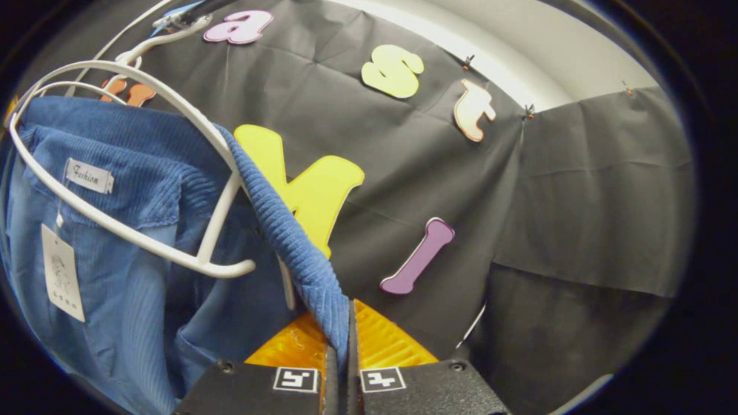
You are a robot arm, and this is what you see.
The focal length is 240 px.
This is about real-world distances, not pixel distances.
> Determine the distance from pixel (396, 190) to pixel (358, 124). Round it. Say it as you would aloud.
twenty-two centimetres
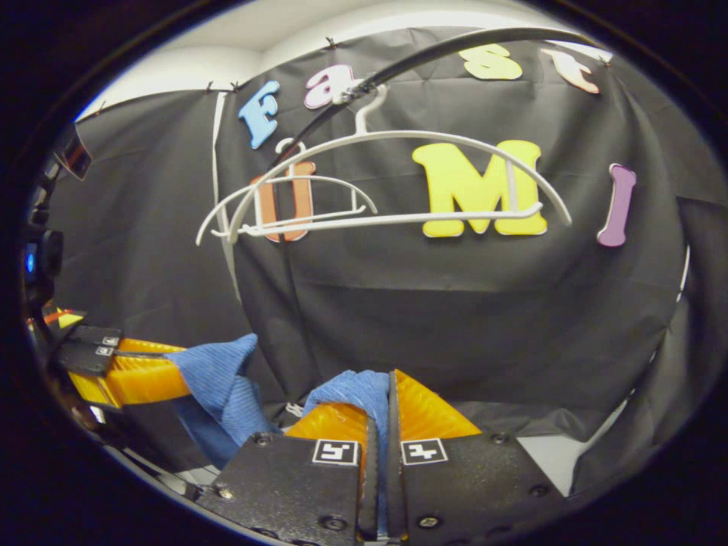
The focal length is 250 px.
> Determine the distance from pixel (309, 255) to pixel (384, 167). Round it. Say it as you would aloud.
forty centimetres
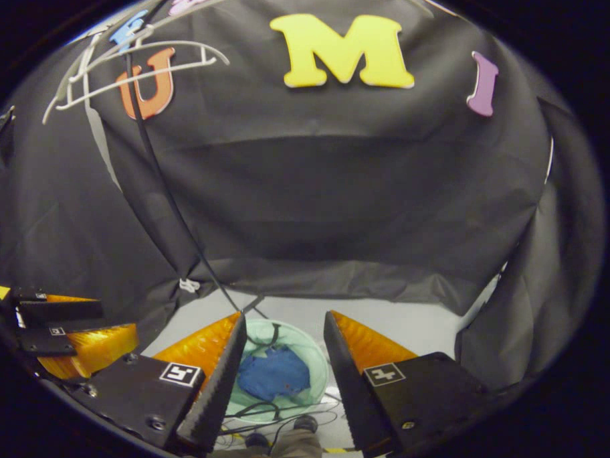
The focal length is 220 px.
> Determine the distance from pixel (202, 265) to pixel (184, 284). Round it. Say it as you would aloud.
twenty-one centimetres
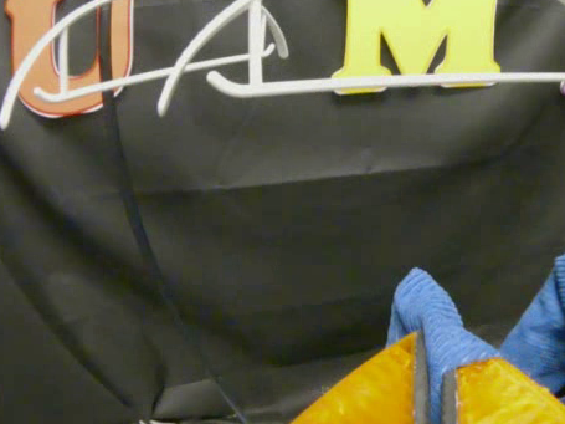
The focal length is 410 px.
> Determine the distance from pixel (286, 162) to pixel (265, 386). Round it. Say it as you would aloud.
seventy-three centimetres
